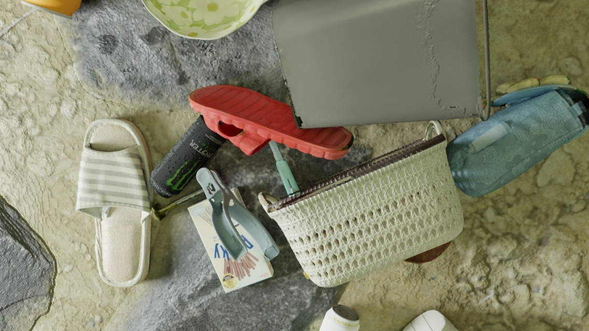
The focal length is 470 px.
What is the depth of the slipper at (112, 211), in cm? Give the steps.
Edge pixels: (113, 118), (113, 286)
True size across the line of sight ~ 26.2 cm
Size in the image = 286 - 118 = 168 px
Depth = focal length * true size / size in the image = 470 * 26.2 / 168 = 73.3 cm
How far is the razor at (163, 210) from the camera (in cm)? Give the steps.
Edge pixels: (153, 217), (202, 188)
True size across the line of sight ~ 8.8 cm
Size in the image = sqrt((202 - 153)**2 + (217 - 188)**2) = 57 px
Depth = focal length * true size / size in the image = 470 * 8.8 / 57 = 72.6 cm
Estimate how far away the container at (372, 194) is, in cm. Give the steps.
Edge pixels: (268, 215), (446, 140)
True size across the line of sight ~ 25.4 cm
Size in the image = sqrt((446 - 268)**2 + (215 - 140)**2) = 193 px
Depth = focal length * true size / size in the image = 470 * 25.4 / 193 = 61.9 cm
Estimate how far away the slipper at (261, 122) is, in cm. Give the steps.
Edge pixels: (189, 95), (341, 157)
True size across the line of sight ~ 22.8 cm
Size in the image = sqrt((341 - 189)**2 + (157 - 95)**2) = 164 px
Depth = focal length * true size / size in the image = 470 * 22.8 / 164 = 65.3 cm
